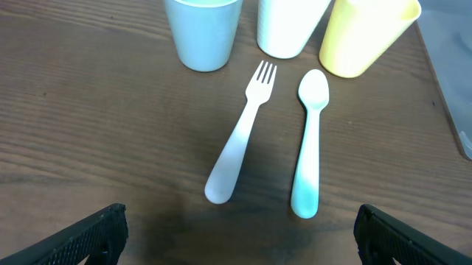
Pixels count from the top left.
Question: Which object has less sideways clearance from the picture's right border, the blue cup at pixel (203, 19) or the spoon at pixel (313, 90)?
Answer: the spoon

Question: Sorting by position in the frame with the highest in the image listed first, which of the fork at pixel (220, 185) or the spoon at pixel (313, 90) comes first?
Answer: the spoon

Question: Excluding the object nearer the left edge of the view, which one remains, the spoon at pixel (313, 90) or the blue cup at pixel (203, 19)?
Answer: the spoon

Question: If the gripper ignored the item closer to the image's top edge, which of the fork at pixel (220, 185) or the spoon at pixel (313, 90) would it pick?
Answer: the fork

